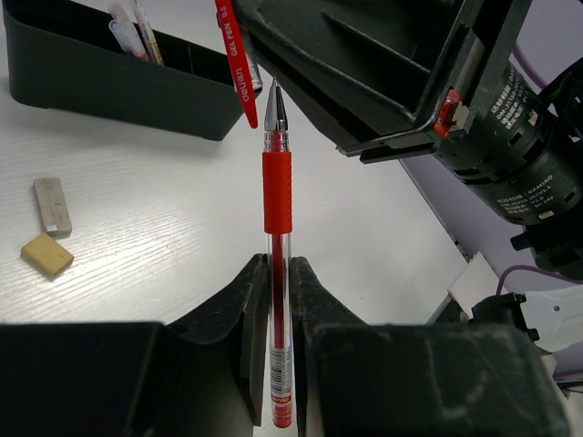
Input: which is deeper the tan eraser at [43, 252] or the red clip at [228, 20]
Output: The farther one is the tan eraser.
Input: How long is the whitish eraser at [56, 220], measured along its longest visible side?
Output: Best guess, 5.6 centimetres.
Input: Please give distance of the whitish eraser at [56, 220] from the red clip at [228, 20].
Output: About 26.9 centimetres.
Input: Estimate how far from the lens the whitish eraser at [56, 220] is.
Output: 30.5 centimetres from the camera.
